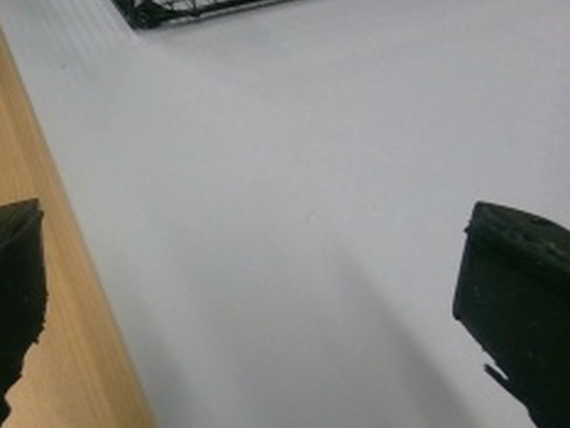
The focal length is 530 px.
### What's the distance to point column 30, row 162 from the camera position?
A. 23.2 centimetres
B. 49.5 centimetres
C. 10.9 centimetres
A. 23.2 centimetres

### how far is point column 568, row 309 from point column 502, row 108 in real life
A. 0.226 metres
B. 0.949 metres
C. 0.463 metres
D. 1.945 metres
A. 0.226 metres

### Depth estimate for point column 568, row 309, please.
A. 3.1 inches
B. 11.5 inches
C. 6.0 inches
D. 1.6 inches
A. 3.1 inches

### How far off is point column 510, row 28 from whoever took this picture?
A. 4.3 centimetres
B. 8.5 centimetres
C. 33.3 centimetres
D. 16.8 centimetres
C. 33.3 centimetres

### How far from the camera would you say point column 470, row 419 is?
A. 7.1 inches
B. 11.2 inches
A. 7.1 inches

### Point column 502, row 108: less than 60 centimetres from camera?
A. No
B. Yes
B. Yes

